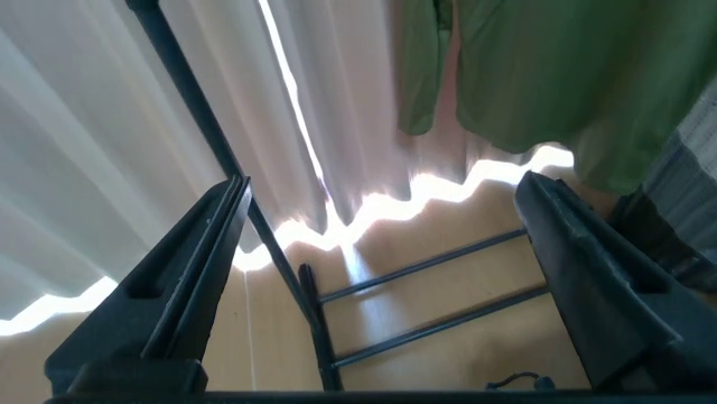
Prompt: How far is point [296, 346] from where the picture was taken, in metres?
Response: 0.854 metres

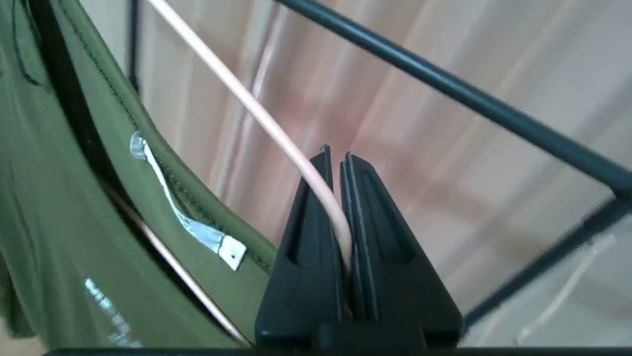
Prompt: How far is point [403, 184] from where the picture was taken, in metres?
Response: 0.752 metres

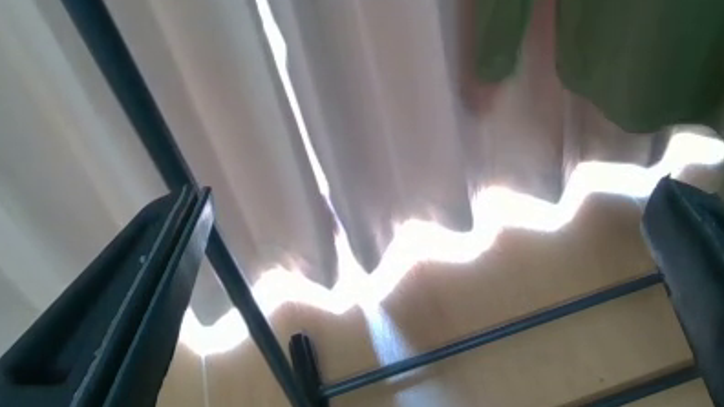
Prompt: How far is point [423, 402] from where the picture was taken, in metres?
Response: 0.865 metres

